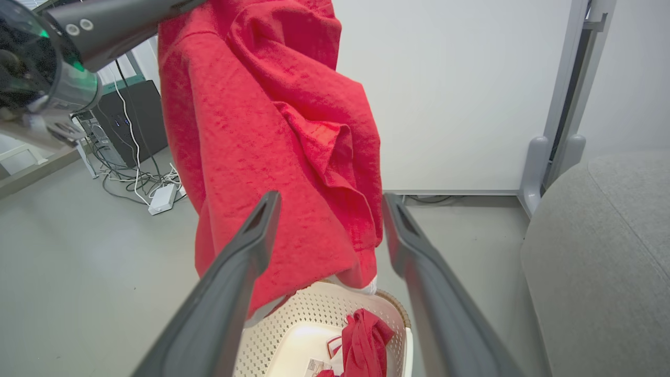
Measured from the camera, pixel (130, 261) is 89.2 cm away.
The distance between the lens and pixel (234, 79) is 14.0 cm.
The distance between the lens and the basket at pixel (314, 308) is 54.3 cm.
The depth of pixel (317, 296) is 52.3 cm.
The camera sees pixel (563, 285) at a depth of 32.6 cm.
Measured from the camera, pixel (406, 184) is 80.1 cm away.
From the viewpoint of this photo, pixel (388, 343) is 44.8 cm away.
